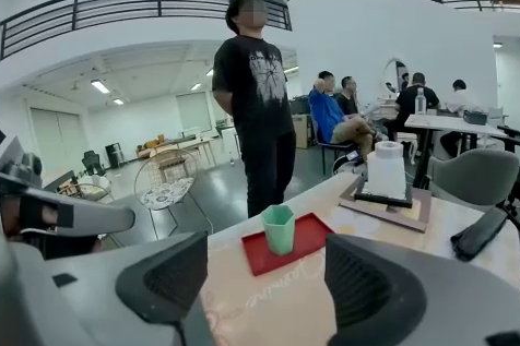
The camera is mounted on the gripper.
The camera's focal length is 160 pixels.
### What's the overall length of the cup @ 279,228?
102mm

### Need depth of the cup @ 279,228 from the camera.
284mm

